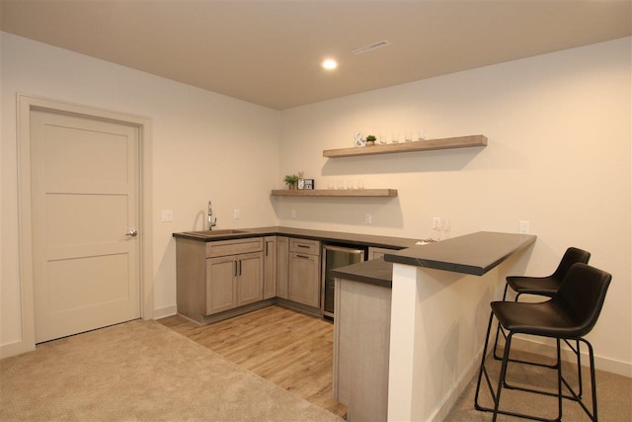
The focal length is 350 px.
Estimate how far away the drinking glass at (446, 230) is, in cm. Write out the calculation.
Edge pixels: (447, 219), (446, 239)
Physical size ~ 19.8 cm
Size in the image = sqrt((447 - 446)**2 + (239 - 219)**2) = 20 px
Distance = focal length * physical size / size in the image = 350 * 19.8 / 20 = 346.5 cm
